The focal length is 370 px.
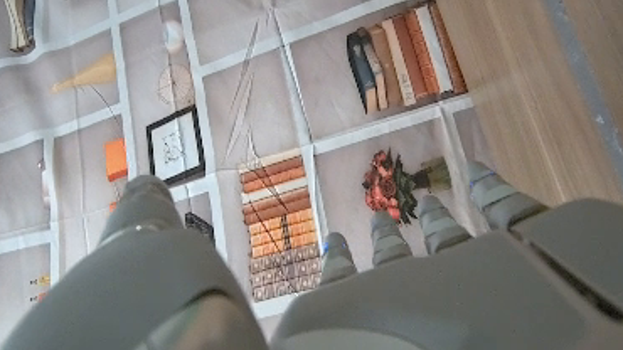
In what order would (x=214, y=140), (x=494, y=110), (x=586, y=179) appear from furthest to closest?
(x=214, y=140), (x=494, y=110), (x=586, y=179)

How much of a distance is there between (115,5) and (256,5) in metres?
0.281

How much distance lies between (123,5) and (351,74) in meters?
0.444

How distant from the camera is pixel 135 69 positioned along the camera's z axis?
65.0 centimetres

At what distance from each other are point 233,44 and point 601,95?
0.516 meters

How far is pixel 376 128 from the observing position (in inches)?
20.31

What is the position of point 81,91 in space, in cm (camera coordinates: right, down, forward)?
(-40.5, -13.6, 67.6)

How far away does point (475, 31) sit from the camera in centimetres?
38.2

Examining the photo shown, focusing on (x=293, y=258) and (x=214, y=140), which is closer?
(x=293, y=258)

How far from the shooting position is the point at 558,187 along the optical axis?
0.299m

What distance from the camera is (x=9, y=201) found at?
0.679m

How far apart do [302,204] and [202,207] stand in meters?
0.156

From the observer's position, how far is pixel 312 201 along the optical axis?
1.726 ft

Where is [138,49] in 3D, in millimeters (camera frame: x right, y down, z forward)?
(-297, -200, 655)

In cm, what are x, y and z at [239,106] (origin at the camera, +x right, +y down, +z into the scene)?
(-11.0, -9.7, 58.2)

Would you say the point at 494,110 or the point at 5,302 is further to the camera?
the point at 5,302

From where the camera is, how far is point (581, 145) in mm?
240

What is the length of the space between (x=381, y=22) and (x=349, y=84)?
0.097 meters

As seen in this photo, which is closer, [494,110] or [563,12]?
[563,12]

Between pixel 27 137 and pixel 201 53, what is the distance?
1.174ft

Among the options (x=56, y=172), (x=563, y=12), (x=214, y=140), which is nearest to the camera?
(x=563, y=12)

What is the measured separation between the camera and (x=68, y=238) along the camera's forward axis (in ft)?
2.072

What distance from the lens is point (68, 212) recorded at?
2.101 ft
